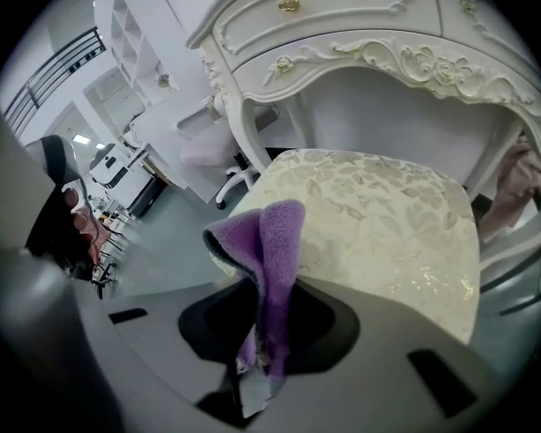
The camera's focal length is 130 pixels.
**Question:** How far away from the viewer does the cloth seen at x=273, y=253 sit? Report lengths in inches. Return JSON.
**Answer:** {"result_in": 3.4}

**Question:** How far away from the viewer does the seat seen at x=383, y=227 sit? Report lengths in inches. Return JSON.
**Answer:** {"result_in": 4.2}

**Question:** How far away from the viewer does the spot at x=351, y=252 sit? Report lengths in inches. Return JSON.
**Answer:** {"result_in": 4.2}

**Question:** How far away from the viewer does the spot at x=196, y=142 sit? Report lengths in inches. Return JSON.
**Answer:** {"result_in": 22.8}

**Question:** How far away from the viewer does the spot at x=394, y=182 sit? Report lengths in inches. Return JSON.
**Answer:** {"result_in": 4.8}

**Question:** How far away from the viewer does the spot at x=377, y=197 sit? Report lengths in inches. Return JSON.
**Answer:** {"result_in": 4.8}

